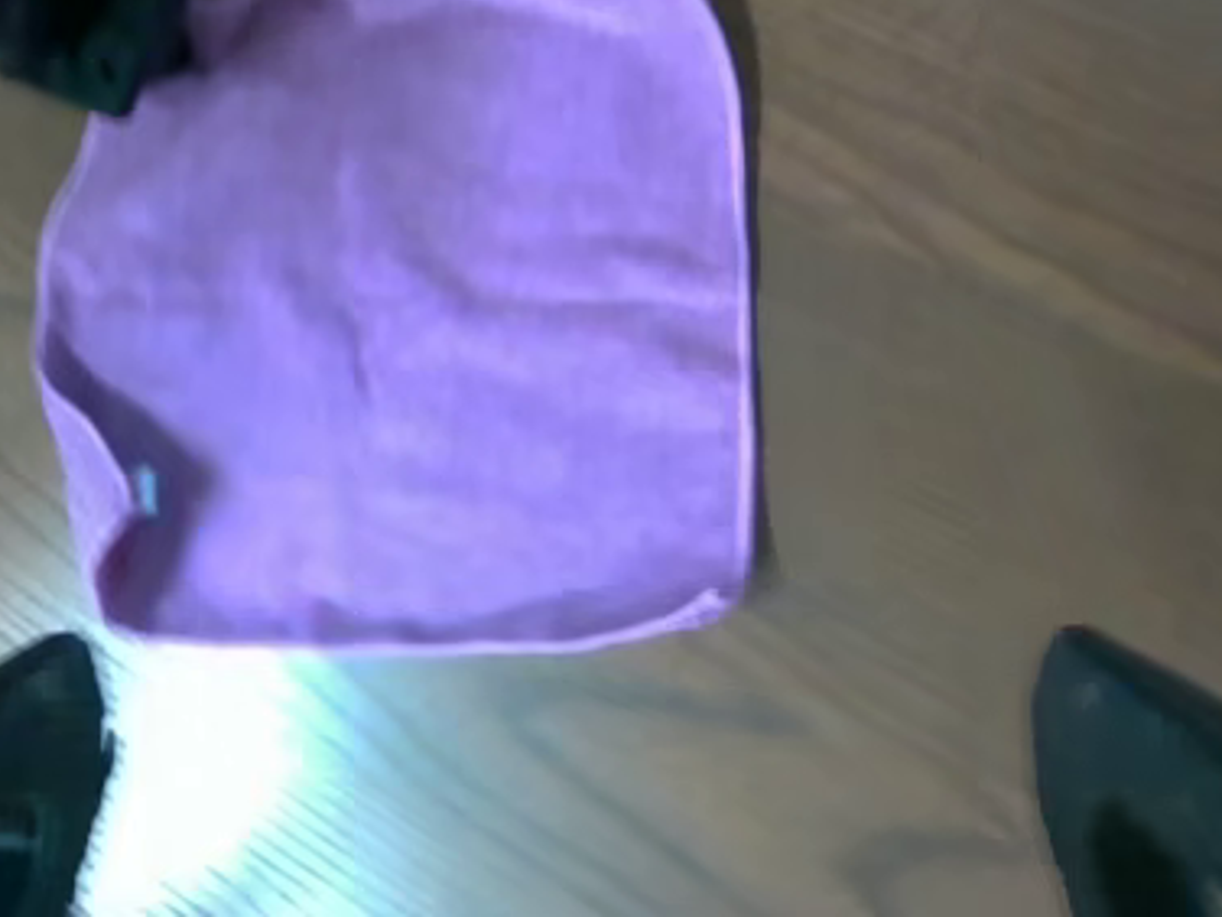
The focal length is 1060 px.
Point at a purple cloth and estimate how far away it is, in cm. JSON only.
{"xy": [391, 326], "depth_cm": 43.7}
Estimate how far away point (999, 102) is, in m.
0.424
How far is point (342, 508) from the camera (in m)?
0.423
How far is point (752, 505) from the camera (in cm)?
40.2
